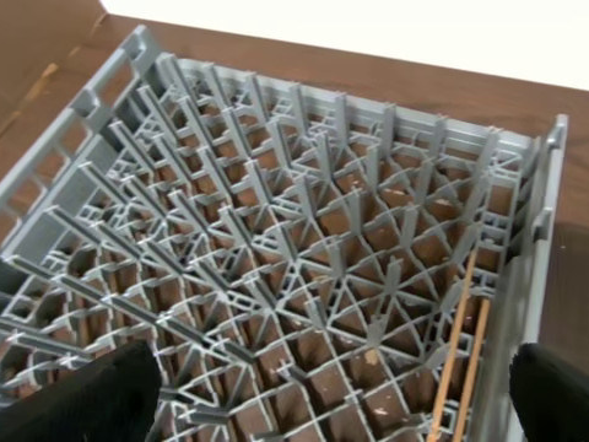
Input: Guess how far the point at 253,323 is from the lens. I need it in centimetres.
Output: 40
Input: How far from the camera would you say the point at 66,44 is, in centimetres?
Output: 65
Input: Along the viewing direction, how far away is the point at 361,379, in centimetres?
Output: 36
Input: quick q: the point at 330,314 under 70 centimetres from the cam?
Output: yep
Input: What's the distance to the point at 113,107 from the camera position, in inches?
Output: 19
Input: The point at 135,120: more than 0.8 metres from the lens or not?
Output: nope
